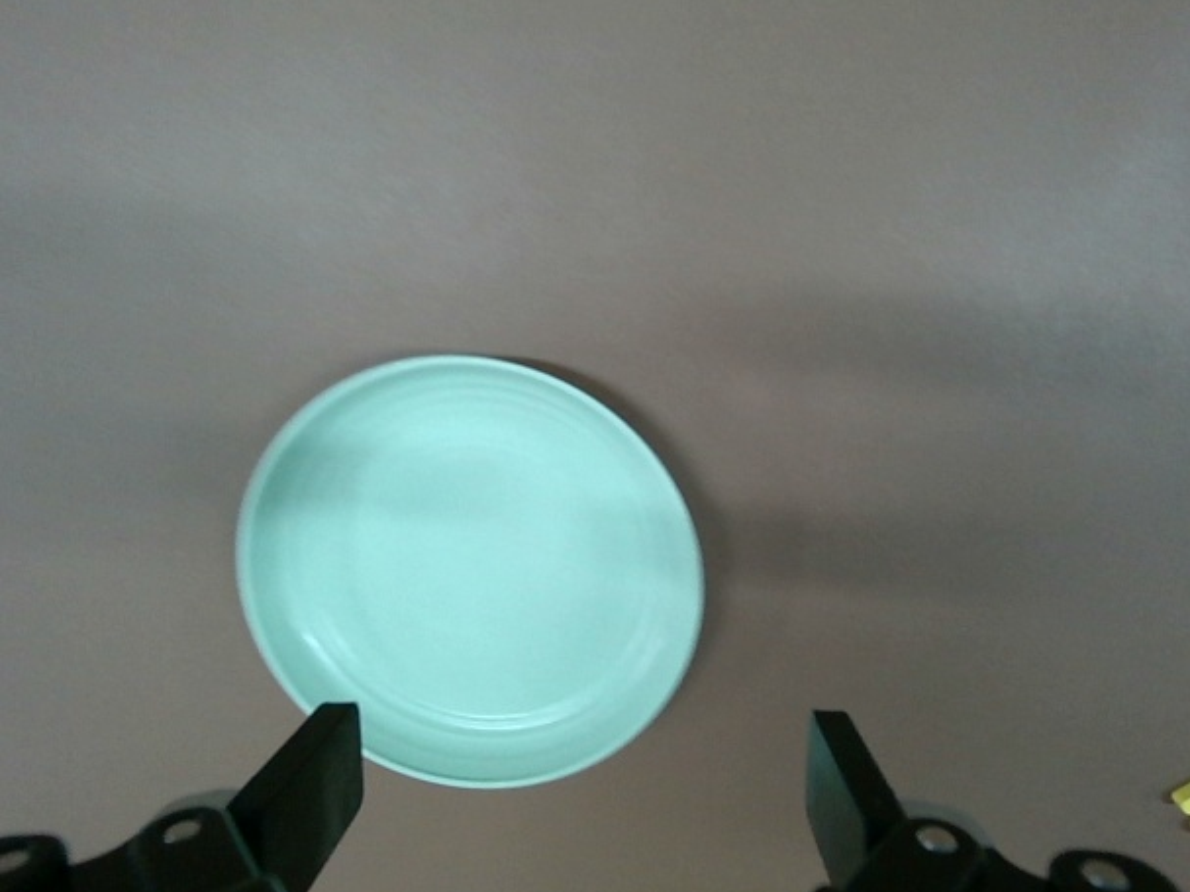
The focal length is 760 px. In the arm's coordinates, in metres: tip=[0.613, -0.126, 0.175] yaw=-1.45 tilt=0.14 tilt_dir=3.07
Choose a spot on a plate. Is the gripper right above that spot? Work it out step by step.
Plate: at (467, 557)
Spot straight below the gripper: (620, 511)
Error right in the picture ≈ -0.070 m
Error up in the picture ≈ -0.023 m
Picture right, in the arm's axes = (cos(yaw), sin(yaw)) = (cos(-1.45), sin(-1.45)) = (0.121, -0.993)
Picture up, in the arm's axes = (-sin(yaw), cos(yaw)) = (0.993, 0.121)
Move = error right · picture right + error up · picture up = -0.070 · (0.121, -0.993) + (-0.023) · (0.993, 0.121) = (-0.031, 0.067) m
Target = tip + move = (0.613, -0.126) + (-0.031, 0.067) = (0.582, -0.059) m
Distance to move = √((-0.031)² + 0.067²) = 0.074 m
Lined up (within 0.02 m)? 0.074 ≥ 0.02, so no
